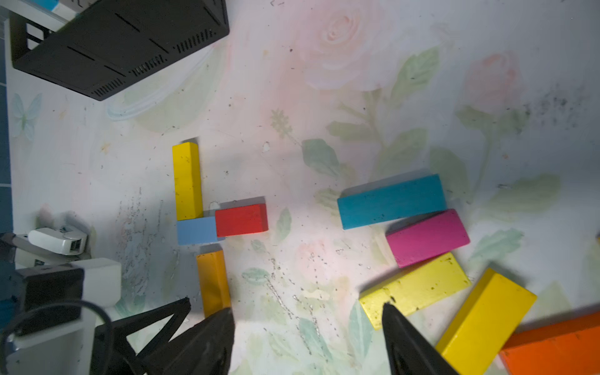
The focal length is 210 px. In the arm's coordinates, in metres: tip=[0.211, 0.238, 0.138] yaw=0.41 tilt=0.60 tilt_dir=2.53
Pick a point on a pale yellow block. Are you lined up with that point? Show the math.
Pale yellow block: at (415, 288)
Spot straight below the gripper: (344, 250)
Gap right in the image ≈ 0.063 m
Gap up in the image ≈ -0.023 m
Image right, in the arm's axes = (cos(yaw), sin(yaw)) = (cos(0.41), sin(0.41)) = (0.917, 0.399)
Image up, in the arm's axes = (-sin(yaw), cos(yaw)) = (-0.399, 0.917)
Move = gap right * image right + gap up * image up = 0.063 * (0.917, 0.399) + (-0.023) * (-0.399, 0.917) = (0.067, 0.004) m
New position = tip + move = (0.211, 0.238) + (0.067, 0.004) = (0.278, 0.242) m
Length of the move = sqrt(0.067^2 + 0.004^2) = 0.067 m
Lined up (within 0.02 m)? 0.067 >= 0.02, so no
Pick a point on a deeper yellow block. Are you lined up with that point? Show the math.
Deeper yellow block: at (485, 317)
Spot straight below the gripper: (344, 250)
Gap right in the image ≈ 0.113 m
Gap up in the image ≈ -0.038 m
Image right, in the arm's axes = (cos(yaw), sin(yaw)) = (cos(0.41), sin(0.41)) = (0.917, 0.399)
Image up, in the arm's axes = (-sin(yaw), cos(yaw)) = (-0.399, 0.917)
Move = gap right * image right + gap up * image up = 0.113 * (0.917, 0.399) + (-0.038) * (-0.399, 0.917) = (0.119, 0.010) m
New position = tip + move = (0.211, 0.238) + (0.119, 0.010) = (0.330, 0.248) m
Length of the move = sqrt(0.119^2 + 0.010^2) = 0.119 m
Lined up (within 0.02 m)? 0.119 >= 0.02, so no
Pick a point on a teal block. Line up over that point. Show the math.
Teal block: at (391, 201)
Spot straight below the gripper: (344, 250)
Gap right in the image ≈ 0.044 m
Gap up in the image ≈ 0.048 m
Image right, in the arm's axes = (cos(yaw), sin(yaw)) = (cos(0.41), sin(0.41)) = (0.917, 0.399)
Image up, in the arm's axes = (-sin(yaw), cos(yaw)) = (-0.399, 0.917)
Move = gap right * image right + gap up * image up = 0.044 * (0.917, 0.399) + 0.048 * (-0.399, 0.917) = (0.021, 0.062) m
New position = tip + move = (0.211, 0.238) + (0.021, 0.062) = (0.232, 0.300) m
Length of the move = sqrt(0.021^2 + 0.062^2) = 0.065 m
Lined up before moving (within 0.02 m)? 0.065 >= 0.02, so no
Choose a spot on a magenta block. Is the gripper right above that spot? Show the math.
Magenta block: at (427, 242)
Spot straight below the gripper: (344, 250)
Gap right in the image ≈ 0.072 m
Gap up in the image ≈ 0.016 m
Image right, in the arm's axes = (cos(yaw), sin(yaw)) = (cos(0.41), sin(0.41)) = (0.917, 0.399)
Image up, in the arm's axes = (-sin(yaw), cos(yaw)) = (-0.399, 0.917)
Move = gap right * image right + gap up * image up = 0.072 * (0.917, 0.399) + 0.016 * (-0.399, 0.917) = (0.060, 0.043) m
New position = tip + move = (0.211, 0.238) + (0.060, 0.043) = (0.271, 0.281) m
Length of the move = sqrt(0.060^2 + 0.043^2) = 0.074 m
Lined up (within 0.02 m)? 0.074 >= 0.02, so no
